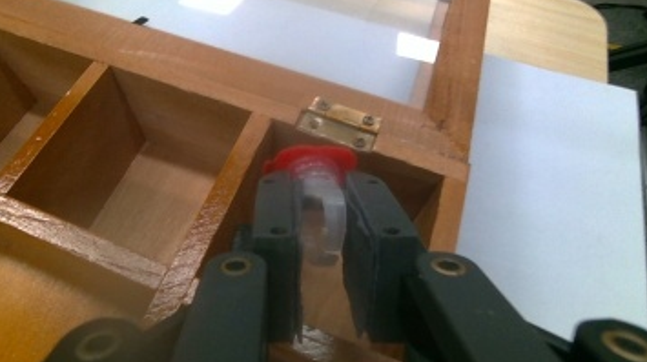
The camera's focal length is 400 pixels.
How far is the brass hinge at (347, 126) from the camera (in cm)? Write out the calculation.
True span ~ 2.5 cm
Endpoints: (302, 111), (375, 135)
Apparent span = sqrt((375 - 302)**2 + (135 - 111)**2) = 77 px
Distance = focal length * true span / apparent span = 400 * 2.5 / 77 = 13.0 cm
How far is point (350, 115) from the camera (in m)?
0.134
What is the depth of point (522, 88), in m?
0.201
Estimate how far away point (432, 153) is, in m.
0.125
